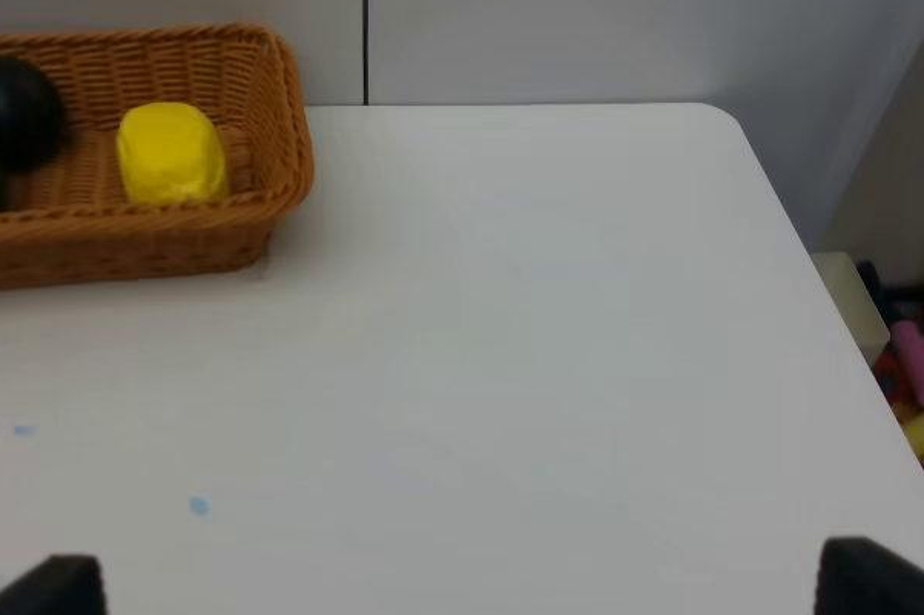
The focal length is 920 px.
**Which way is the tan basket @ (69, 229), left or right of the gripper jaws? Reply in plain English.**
Hmm, left.

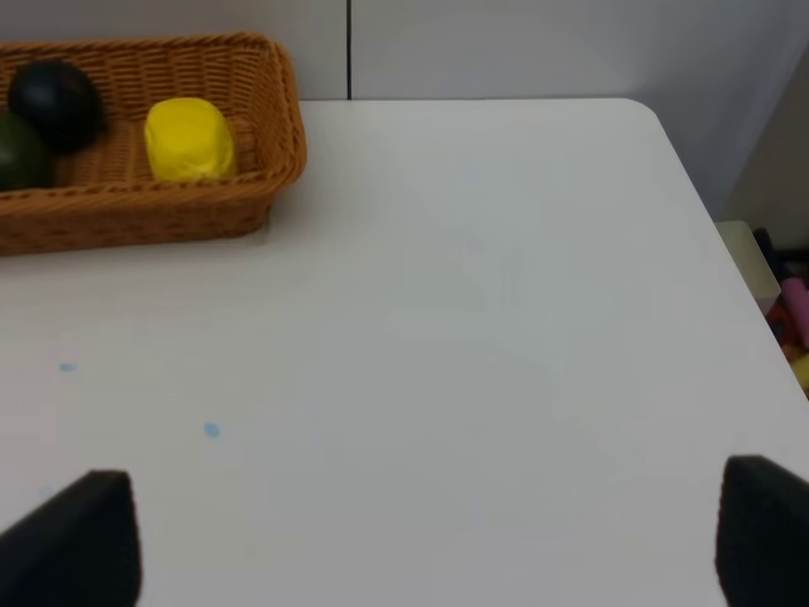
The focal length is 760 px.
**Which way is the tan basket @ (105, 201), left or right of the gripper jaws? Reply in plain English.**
Hmm, left.

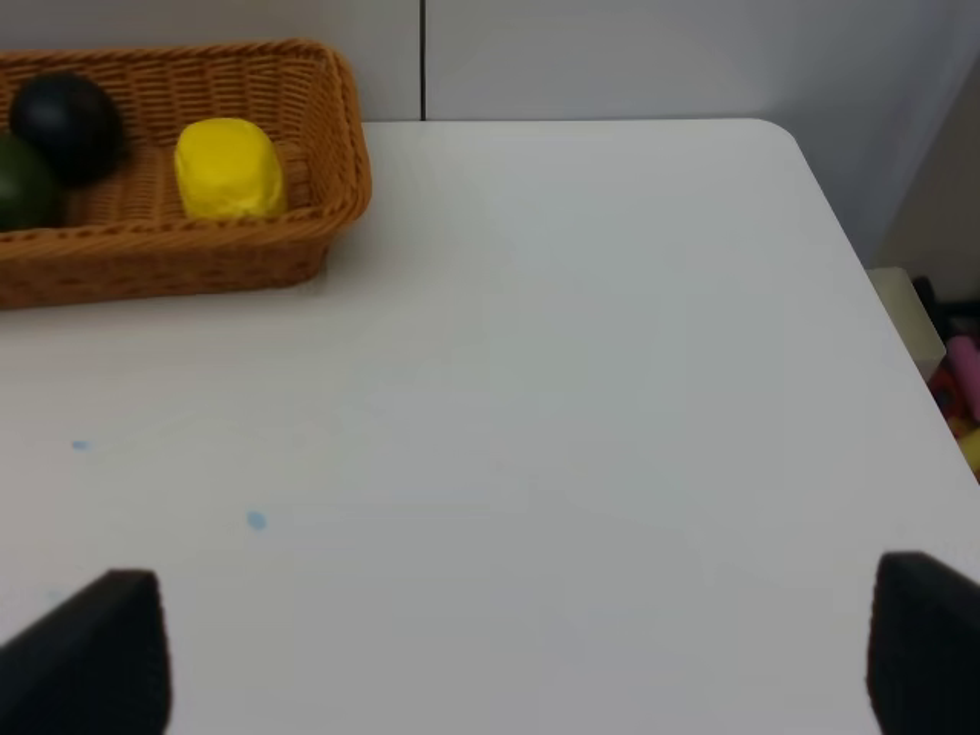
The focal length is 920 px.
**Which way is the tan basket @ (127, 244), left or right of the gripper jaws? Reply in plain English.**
Hmm, left.

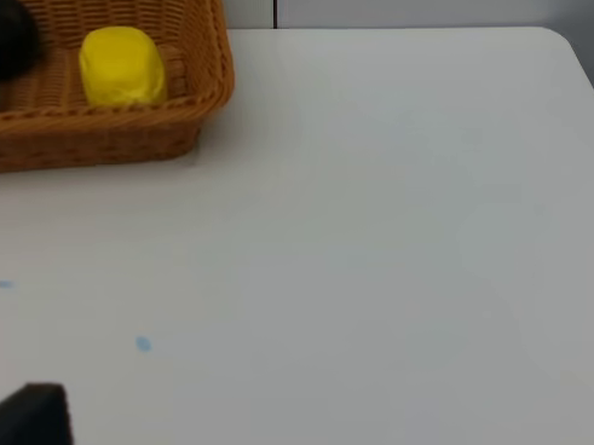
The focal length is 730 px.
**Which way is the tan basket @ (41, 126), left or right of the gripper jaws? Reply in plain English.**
Hmm, left.

